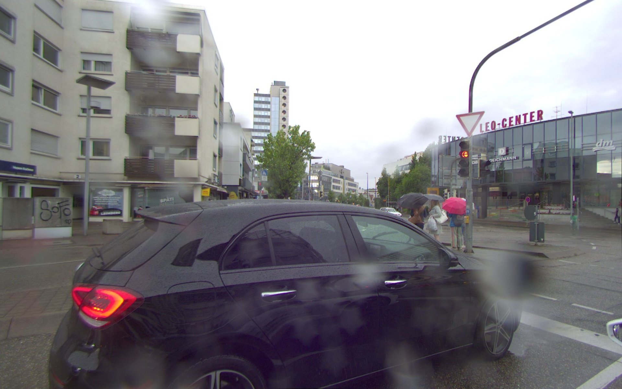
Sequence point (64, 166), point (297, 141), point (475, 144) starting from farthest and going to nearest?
point (297, 141) > point (64, 166) > point (475, 144)

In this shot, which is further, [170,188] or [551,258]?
[170,188]

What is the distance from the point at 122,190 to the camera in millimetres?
21446

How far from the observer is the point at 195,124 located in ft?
71.5

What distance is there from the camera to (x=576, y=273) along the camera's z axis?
692 cm

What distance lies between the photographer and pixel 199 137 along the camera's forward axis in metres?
22.2

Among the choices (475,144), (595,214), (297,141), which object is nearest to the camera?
(475,144)

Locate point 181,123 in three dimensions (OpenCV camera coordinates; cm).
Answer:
(-894, -479, 2165)

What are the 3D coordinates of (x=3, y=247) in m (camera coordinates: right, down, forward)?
(-10.87, 1.71, 11.17)

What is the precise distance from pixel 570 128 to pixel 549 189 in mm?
7207

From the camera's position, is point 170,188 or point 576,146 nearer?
point 170,188

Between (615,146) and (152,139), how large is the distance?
44.8m

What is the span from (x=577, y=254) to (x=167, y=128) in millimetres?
22579

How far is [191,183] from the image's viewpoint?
72.3ft

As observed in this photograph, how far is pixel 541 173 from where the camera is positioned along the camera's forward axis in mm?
38717

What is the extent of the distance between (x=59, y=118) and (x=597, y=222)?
168 feet

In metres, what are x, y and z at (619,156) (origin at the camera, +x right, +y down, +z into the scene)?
(31.86, -4.07, 33.23)

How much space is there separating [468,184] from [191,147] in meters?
47.8

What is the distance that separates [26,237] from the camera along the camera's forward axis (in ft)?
38.0

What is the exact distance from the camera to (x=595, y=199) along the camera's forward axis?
38615mm

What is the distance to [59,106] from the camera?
20.9 m

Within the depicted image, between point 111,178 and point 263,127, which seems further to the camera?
point 111,178

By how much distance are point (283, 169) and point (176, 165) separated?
1220 cm
